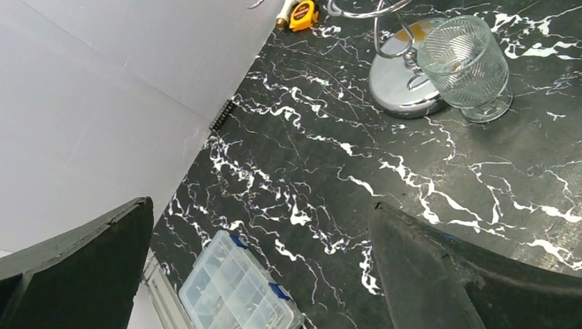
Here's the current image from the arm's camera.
Which of these is closer to the viewer: point <454, 282> or point <145, 101>?
point <454, 282>
Is point <150, 61> further back in the scene than point <524, 246>?
yes
Who is nearer to the camera, point <543, 122> or point <385, 176>?
point <543, 122>
How far does point <336, 215> lie from the point of view of this shot? Round it.
approx. 0.51 meters
What's the as-the-crow-flies distance from point <454, 282> to point <150, 61>? Round it.
approx. 0.71 meters
